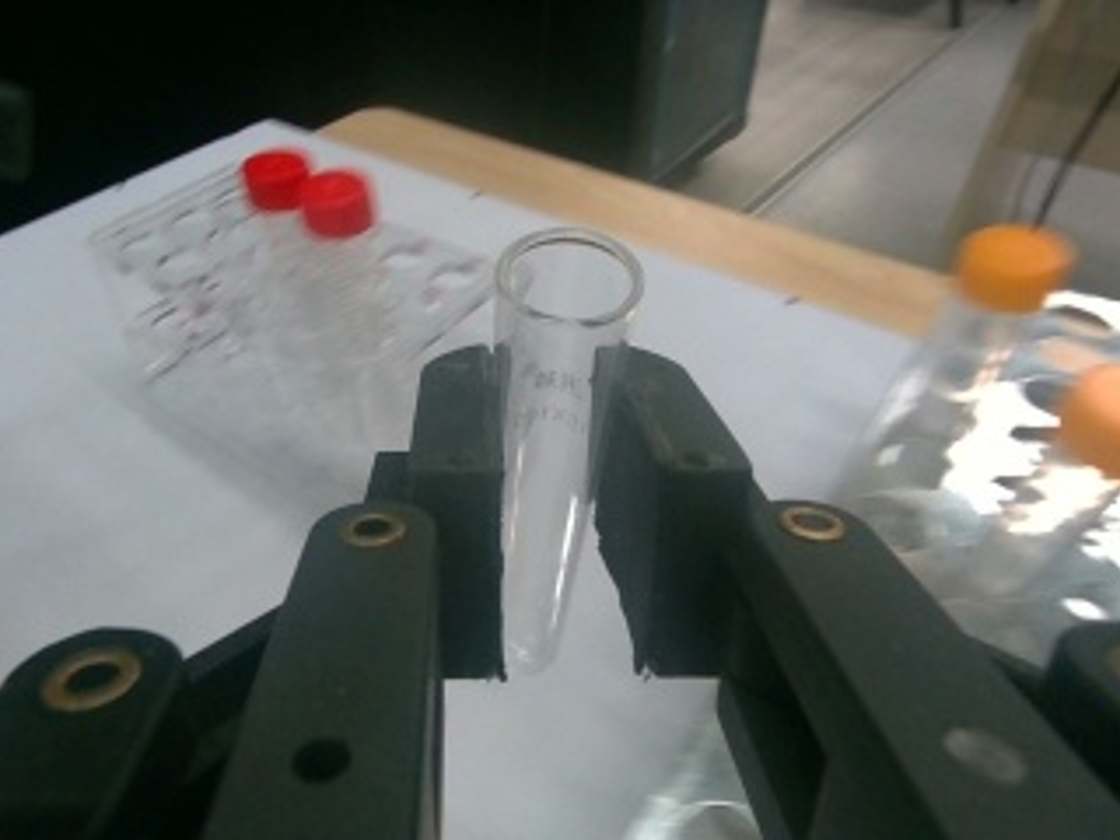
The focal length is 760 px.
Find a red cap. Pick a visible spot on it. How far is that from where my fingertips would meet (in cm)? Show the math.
Where the fingertips would meet: pixel (552, 464), depth ≈ 11.2 cm
Red cap: pixel (337, 190), depth ≈ 20.6 cm
Ahead = object depth - fingertip depth = 20.6 - 11.2 = 9.4 cm
Right of the fingertips ≈ -5.1 cm
Down from the fingertips ≈ -6.9 cm
Total distance = √(ahead² + right² + down²) = √(9.4² + (-5.1)² + (-6.9)²) = 12.7 cm
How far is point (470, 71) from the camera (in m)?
1.433
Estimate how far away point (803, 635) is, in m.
0.060
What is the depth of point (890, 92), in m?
2.349
